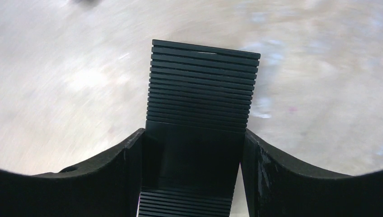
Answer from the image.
**how far away is the switch at column 201, row 86 from the camera in this shot
Measure in cm. Format: JSON**
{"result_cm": 12.4}

**how much left or right till im lined up with the switch at column 201, row 86
Measure in cm. Format: JSON Positive means right.**
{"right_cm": 0.6}

